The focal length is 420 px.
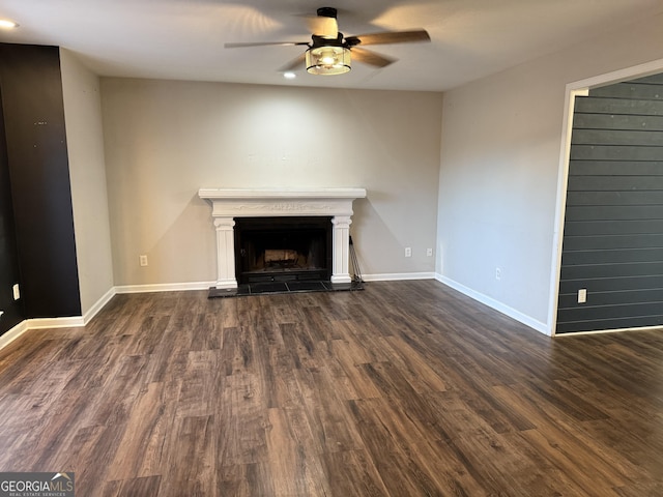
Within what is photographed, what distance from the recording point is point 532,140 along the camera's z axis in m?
3.82

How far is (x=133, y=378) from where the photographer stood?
2.88 m

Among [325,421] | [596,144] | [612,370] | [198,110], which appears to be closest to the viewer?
[325,421]

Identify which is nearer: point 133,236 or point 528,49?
point 528,49

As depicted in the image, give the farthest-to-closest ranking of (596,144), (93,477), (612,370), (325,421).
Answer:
(596,144) > (612,370) > (325,421) > (93,477)

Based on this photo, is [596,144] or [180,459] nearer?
[180,459]

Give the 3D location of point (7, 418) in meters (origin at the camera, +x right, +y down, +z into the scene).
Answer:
(-1.86, 0.98, 2.39)

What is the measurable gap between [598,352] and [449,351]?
1.19 metres

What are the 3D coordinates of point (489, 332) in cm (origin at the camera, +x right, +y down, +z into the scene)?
(143, 77, 377)

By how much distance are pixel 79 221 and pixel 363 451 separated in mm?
3289

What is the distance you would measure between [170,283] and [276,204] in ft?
5.34

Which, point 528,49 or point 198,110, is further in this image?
point 198,110

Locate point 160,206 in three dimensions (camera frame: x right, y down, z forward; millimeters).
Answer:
(-2048, -501, 4957)

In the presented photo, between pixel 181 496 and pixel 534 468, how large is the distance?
164cm

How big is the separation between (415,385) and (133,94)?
4370 mm

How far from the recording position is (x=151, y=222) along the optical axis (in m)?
4.96

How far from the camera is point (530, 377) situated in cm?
293

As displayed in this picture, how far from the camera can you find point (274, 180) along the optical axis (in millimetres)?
5223

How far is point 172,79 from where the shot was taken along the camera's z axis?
15.6ft

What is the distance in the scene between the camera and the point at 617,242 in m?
3.76

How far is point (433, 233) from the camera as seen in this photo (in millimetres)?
5738

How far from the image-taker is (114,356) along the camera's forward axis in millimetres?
3225

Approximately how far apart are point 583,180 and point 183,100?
4.27 m
